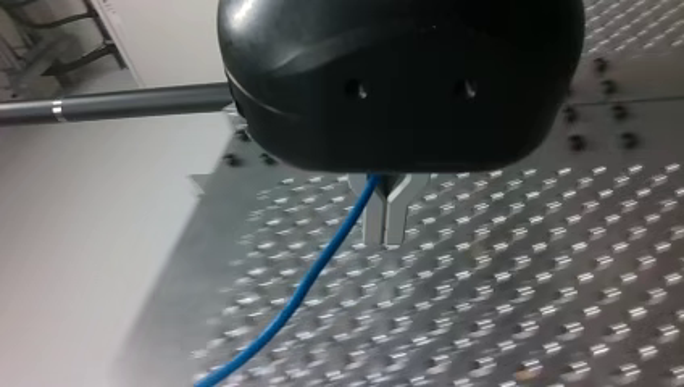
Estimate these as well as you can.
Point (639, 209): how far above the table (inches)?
0.0 inches
